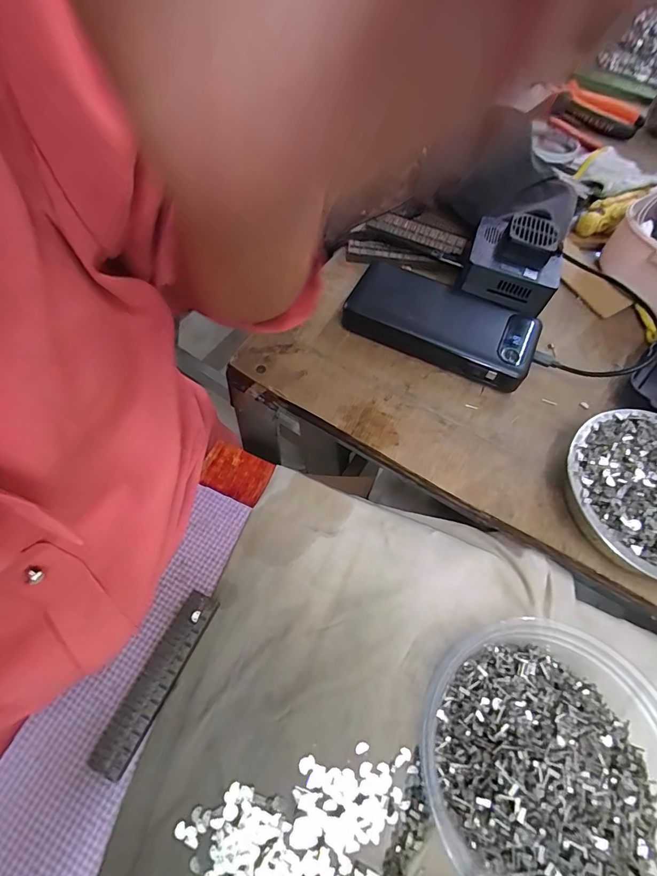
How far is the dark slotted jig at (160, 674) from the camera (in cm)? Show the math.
Endpoints: (203, 594), (100, 775)
True span ~ 12.1 cm
Apparent span = sqrt((203 - 100)**2 + (775 - 594)**2) = 208 px
Focal length ~ 410 px
Distance from the camera = focal length * true span / apparent span = 410 * 12.1 / 208 = 23.9 cm
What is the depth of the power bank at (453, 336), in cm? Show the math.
Endpoints: (351, 292), (533, 360)
True span ~ 16.2 cm
Apparent span = sqrt((533 - 351)**2 + (360 - 292)**2) = 194 px
Distance from the camera = focal length * true span / apparent span = 410 * 16.2 / 194 = 34.2 cm
